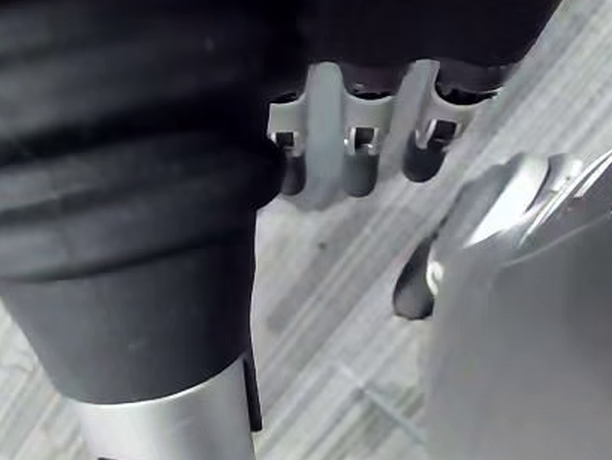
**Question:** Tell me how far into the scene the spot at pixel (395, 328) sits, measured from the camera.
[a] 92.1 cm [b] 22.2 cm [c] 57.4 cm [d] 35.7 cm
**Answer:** c

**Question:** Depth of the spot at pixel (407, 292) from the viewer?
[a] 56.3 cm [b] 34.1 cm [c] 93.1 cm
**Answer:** a

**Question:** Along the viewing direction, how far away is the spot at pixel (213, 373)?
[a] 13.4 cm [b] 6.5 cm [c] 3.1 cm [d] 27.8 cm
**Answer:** b

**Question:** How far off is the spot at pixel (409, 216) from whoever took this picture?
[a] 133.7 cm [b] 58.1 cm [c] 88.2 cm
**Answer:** b

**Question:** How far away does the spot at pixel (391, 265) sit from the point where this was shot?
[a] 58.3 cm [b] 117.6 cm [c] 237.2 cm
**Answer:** a

